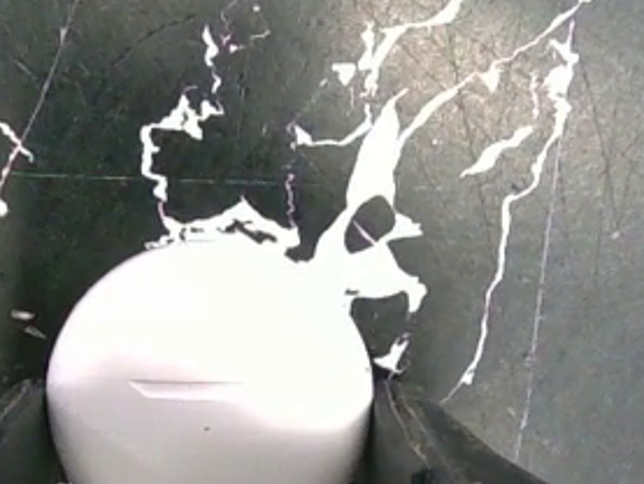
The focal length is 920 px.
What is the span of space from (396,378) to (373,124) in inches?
1.65

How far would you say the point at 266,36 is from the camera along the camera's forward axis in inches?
5.51

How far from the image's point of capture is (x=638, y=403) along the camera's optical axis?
15.7 centimetres

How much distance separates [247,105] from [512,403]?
0.066m

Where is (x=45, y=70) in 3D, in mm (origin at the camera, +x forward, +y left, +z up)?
(138, 42, 26)

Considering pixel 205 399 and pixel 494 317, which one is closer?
pixel 205 399

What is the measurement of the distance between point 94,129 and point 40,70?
12mm

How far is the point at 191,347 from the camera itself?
0.127m

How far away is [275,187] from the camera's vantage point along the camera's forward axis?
5.70 inches

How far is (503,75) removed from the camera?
0.144 m

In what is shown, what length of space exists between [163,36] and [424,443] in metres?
0.072

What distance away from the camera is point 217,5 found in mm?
139

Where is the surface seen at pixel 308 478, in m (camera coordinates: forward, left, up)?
(0.133, 0.002, -0.035)

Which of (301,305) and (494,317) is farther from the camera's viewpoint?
(494,317)

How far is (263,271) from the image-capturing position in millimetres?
134

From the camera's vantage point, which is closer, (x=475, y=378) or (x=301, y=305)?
(x=301, y=305)

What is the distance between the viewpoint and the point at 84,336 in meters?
0.129

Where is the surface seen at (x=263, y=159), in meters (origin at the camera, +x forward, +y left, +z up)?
(0.144, 0.009, 0.013)

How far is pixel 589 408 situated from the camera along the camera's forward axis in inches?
6.15

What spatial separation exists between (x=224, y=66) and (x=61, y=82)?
0.082 feet
